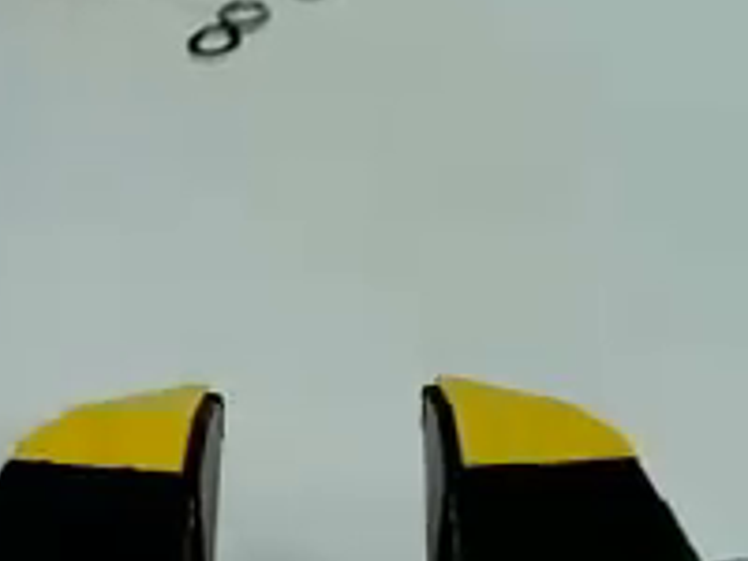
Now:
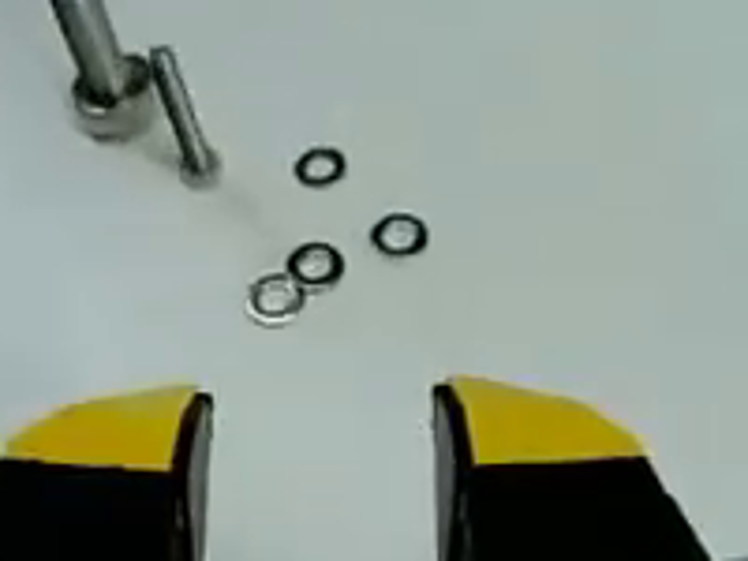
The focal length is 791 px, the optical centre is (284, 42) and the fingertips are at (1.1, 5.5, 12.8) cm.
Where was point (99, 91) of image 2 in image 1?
out of view
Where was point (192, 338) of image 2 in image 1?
[135, 115]
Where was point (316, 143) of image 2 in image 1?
out of view
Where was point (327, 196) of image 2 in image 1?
out of view
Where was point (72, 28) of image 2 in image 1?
out of view
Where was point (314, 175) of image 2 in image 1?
out of view
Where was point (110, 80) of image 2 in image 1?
out of view
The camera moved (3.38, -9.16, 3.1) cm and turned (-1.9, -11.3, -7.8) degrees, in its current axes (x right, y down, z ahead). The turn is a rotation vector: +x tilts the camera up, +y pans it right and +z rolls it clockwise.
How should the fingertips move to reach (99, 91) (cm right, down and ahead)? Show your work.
Same point in image 1: out of view, so can't triangulate
Depth ≈ 31.4 cm
Right of the camera ≈ -7.5 cm
Down from the camera ≈ 2.0 cm
Offset = (right, down, depth) - fingertips = (-7.5, 2.0, 31.4) - (1.1, 5.5, 12.8) = (-8.6, -3.5, 18.6) cm
Between the fingers? no
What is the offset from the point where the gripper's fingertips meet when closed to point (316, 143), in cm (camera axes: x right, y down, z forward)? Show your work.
Same point in image 1: out of view, so can't triangulate
Depth ≈ 30.0 cm
Right of the camera = (x - centre x) × depth / focal length = (316 - 284) × 30.0 / 791 = 1.2 cm
Down from the camera = (y - centre y) × depth / focal length = (143 - 42) × 30.0 / 791 = 3.8 cm
Offset = (right, down, depth) - fingertips = (1.2, 3.8, 30.0) - (1.1, 5.5, 12.8) = (0.1, -1.7, 17.2) cm
Between the fingers? no
